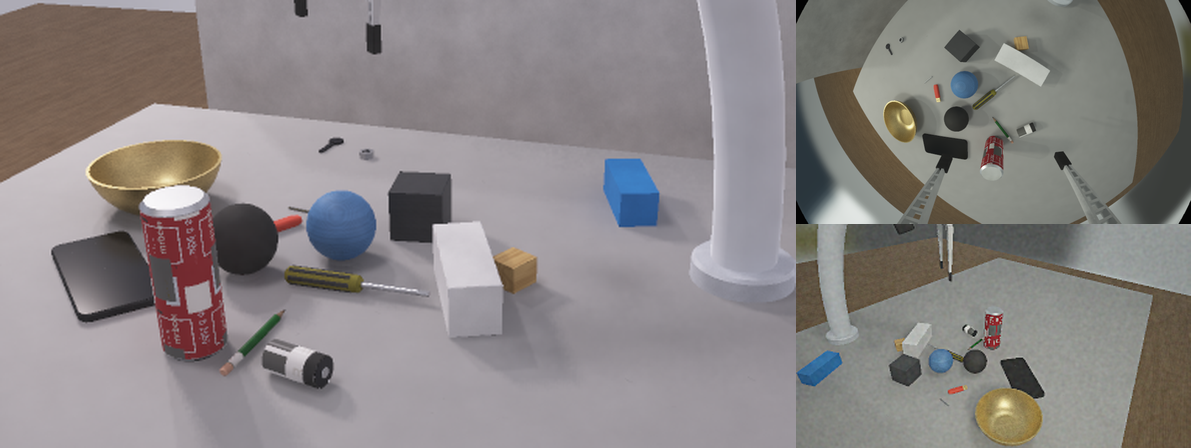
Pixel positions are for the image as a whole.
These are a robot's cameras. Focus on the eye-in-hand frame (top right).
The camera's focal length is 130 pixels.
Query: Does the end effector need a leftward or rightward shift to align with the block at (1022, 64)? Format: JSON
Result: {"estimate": "right"}
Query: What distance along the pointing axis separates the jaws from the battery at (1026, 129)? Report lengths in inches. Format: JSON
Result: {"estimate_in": 8.4}
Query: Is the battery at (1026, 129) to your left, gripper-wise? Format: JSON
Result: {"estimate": false}
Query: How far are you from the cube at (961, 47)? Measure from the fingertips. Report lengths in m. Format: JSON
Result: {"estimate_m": 0.248}
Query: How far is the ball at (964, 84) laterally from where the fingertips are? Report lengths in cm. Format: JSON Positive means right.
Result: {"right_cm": -7.5}
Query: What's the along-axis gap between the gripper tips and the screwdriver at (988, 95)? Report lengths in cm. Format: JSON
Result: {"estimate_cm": 22.9}
